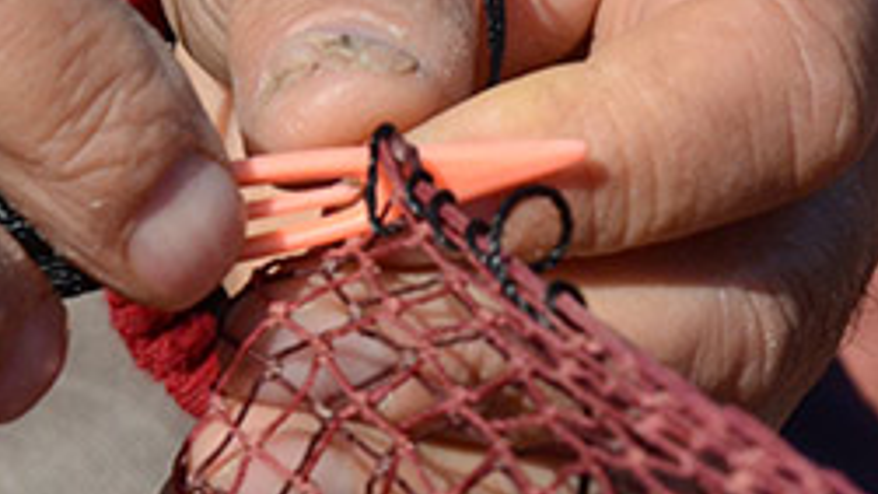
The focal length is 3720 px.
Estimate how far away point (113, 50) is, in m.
0.352
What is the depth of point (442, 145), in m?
0.374
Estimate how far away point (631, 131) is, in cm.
37.0
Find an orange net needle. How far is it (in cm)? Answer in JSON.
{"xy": [344, 187], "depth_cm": 37.8}
